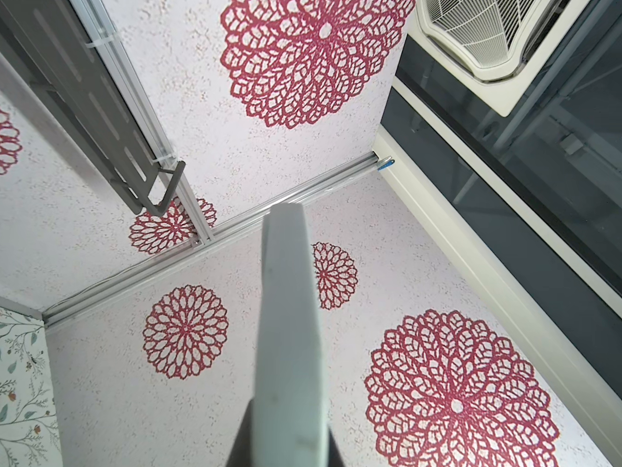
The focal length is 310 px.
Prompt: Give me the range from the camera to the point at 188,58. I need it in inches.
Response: The depth is 18.0 in.

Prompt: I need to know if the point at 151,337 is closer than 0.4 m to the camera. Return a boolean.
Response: false

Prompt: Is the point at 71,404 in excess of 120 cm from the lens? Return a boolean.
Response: false

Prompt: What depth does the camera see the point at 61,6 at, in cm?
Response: It's roughly 31.0 cm from the lens.

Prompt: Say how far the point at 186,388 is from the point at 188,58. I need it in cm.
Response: Roughly 62.3 cm.

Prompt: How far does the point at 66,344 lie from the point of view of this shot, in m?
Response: It's roughly 0.708 m from the lens.

